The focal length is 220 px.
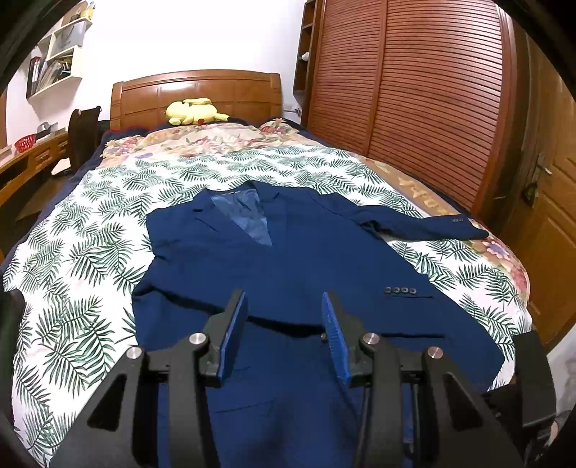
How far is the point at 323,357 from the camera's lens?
219mm

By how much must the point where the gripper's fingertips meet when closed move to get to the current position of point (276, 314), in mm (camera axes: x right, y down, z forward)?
(-12, 60, 138)

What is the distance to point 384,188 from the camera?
0.656 meters

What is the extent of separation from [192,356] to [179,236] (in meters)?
0.341

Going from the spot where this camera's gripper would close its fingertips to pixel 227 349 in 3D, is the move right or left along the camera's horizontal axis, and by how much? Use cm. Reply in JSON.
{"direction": "left", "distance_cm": 2.2}

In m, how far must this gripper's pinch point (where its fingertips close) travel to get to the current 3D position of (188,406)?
0.091

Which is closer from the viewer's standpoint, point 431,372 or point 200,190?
point 431,372

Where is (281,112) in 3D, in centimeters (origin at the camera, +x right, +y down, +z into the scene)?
(-4.4, -113.7, 175.1)

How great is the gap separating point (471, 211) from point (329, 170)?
58.9cm

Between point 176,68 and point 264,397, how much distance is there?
205.2cm

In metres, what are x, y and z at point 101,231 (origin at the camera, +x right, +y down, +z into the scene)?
(-0.417, -0.019, 0.371)

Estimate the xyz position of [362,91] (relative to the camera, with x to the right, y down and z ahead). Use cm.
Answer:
(43.2, -83.4, 99.4)

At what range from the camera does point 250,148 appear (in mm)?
1034

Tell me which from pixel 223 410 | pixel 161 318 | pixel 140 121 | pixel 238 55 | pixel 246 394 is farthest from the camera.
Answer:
pixel 238 55

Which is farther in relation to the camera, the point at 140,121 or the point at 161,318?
the point at 140,121

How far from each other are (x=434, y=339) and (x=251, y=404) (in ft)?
0.817

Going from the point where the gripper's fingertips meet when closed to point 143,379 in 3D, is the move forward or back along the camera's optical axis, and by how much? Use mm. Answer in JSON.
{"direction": "back", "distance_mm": 77}

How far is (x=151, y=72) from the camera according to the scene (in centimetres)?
113.9

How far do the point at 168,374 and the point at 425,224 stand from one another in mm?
596

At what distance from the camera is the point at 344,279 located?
0.336 meters

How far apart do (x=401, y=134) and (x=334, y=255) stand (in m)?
0.839

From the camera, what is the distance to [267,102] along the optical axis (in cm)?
163.5

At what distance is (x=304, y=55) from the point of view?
4.348 ft

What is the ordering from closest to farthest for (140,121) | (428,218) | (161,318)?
(161,318) → (428,218) → (140,121)

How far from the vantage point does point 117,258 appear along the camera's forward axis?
31.8 cm

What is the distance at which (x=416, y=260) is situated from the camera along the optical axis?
410 millimetres
